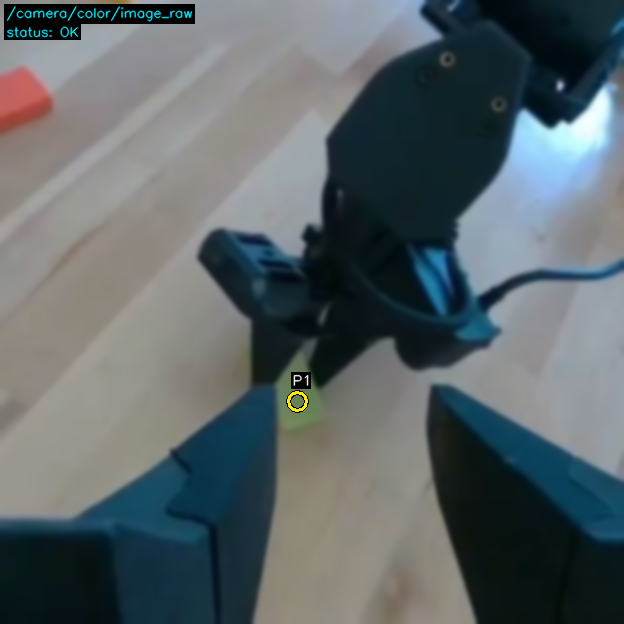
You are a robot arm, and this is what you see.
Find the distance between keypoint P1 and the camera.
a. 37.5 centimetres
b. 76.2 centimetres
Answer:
a. 37.5 centimetres
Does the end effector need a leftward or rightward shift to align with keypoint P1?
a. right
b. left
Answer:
b. left
